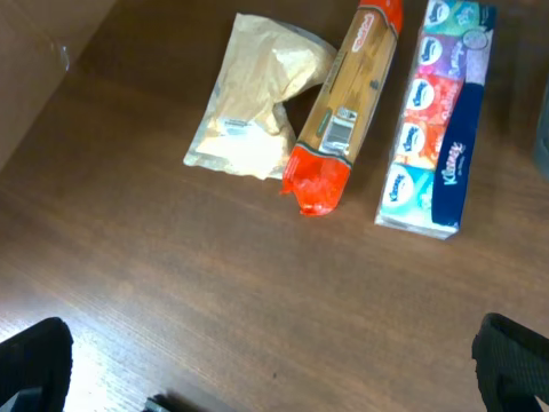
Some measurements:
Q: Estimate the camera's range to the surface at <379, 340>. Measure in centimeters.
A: 36.0 cm
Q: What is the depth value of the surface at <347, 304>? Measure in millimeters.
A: 377 mm
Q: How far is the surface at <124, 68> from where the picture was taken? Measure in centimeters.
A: 54.2 cm
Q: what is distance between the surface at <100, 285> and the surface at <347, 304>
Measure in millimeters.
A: 284 mm
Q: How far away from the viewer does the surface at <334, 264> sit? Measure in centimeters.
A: 39.2 cm
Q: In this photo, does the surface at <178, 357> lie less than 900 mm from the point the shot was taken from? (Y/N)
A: Y
